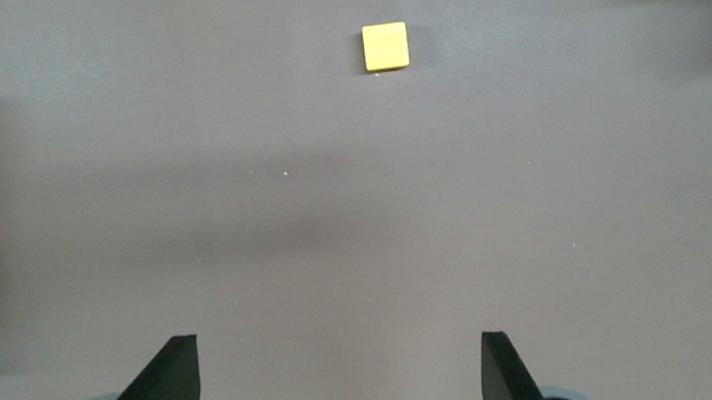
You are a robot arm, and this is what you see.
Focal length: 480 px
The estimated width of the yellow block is 5cm.
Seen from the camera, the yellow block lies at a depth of 55cm.
